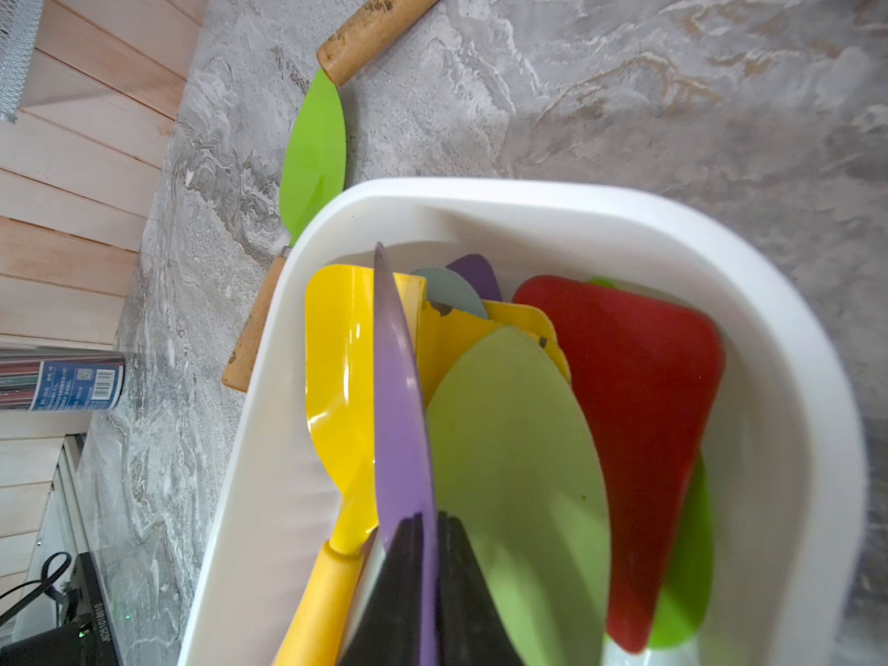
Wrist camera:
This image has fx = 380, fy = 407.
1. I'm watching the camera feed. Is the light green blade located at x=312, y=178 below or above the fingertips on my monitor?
above
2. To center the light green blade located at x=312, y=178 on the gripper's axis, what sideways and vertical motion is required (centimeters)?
left 8.1 cm, up 5.3 cm
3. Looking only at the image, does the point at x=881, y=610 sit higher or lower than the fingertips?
lower
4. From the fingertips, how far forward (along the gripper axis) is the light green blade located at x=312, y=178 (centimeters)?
20.2 cm
